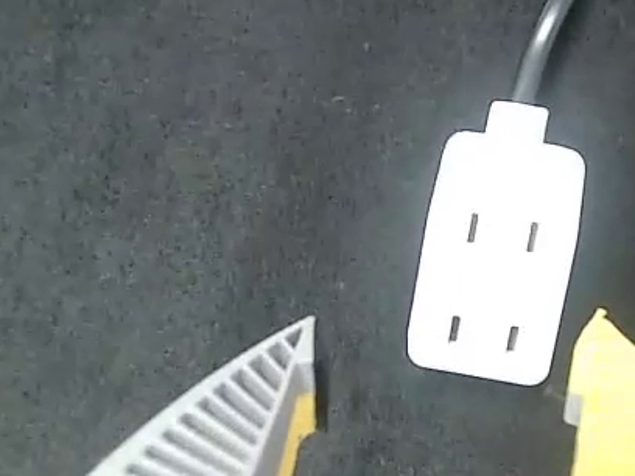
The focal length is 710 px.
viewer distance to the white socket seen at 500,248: 137 millimeters
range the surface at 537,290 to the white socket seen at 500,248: 11 millimeters
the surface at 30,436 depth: 171 millimeters
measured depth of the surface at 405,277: 159 millimeters
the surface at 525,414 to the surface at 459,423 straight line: 15 millimeters
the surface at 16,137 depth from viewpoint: 162 millimeters
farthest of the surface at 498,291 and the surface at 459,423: The surface at 459,423
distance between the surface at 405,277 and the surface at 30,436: 95 millimeters
